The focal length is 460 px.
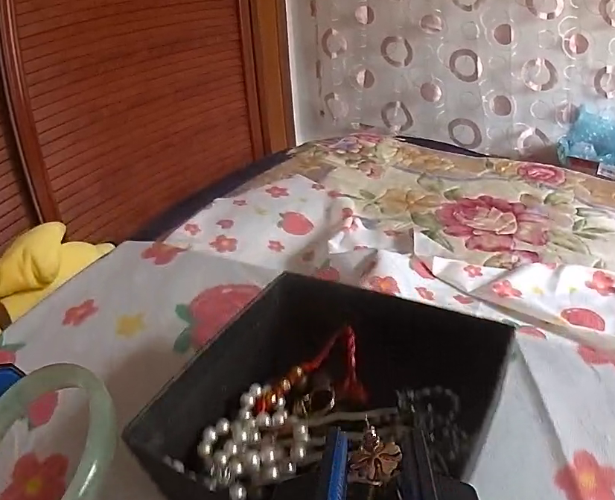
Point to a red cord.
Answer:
(354,388)

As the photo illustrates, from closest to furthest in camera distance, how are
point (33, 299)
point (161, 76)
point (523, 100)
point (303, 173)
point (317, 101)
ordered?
point (33, 299), point (161, 76), point (303, 173), point (523, 100), point (317, 101)

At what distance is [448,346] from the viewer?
20.9 cm

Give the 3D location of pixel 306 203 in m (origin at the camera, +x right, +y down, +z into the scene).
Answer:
(-0.004, -0.107, 1.063)

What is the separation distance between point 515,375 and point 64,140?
0.927 metres

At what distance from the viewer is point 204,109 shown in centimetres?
117.4

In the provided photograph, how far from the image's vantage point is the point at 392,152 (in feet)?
4.431

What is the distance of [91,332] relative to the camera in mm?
330

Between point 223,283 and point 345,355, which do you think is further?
point 223,283

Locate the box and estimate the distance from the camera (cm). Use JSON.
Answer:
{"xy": [168, 416], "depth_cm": 18.5}

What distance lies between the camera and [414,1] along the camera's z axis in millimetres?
1792

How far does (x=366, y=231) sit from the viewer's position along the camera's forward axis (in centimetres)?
98.8

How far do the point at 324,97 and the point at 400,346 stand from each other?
218.8 cm

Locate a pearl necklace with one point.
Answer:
[243,446]

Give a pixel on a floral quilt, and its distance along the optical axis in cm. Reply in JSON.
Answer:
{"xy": [488, 223], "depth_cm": 99.1}

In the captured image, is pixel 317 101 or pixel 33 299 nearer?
pixel 33 299

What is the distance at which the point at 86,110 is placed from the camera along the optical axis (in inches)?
34.41

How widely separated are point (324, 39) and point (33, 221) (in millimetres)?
1702

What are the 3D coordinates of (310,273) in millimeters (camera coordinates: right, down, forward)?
(5, 41, 827)

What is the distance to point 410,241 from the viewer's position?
2.988 ft

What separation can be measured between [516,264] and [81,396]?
0.789 meters

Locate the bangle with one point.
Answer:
(94, 424)

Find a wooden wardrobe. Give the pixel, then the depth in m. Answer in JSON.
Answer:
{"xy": [79, 51], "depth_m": 0.817}
